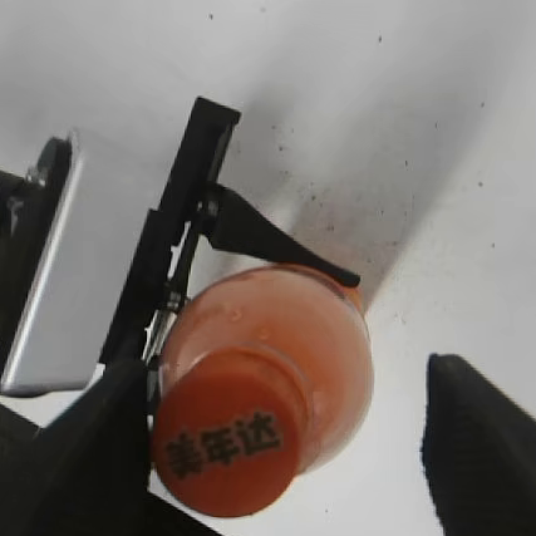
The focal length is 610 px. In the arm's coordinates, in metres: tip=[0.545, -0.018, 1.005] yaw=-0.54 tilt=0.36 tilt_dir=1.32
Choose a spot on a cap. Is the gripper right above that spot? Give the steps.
Cap: pixel (225, 439)
Where the gripper would land: (290, 407)
Offset right in the image ≈ -0.010 m
Offset up in the image ≈ -0.003 m
Image right, in the arm's axes = (cos(yaw), sin(yaw)) = (cos(-0.54), sin(-0.54)) = (0.858, -0.514)
Image up, in the arm's axes = (-sin(yaw), cos(yaw)) = (0.514, 0.858)
Move = offset right × image right + offset up × image up = -0.010 × (0.858, -0.514) + (-0.003) × (0.514, 0.858) = (-0.010, 0.003) m
New position = tip + move = (0.545, -0.018) + (-0.010, 0.003) = (0.535, -0.015) m
Distance to move = √((-0.010)² + 0.003²) = 0.010 m
Lined up (within 0.02 m)? 0.010 < 0.02, so yes
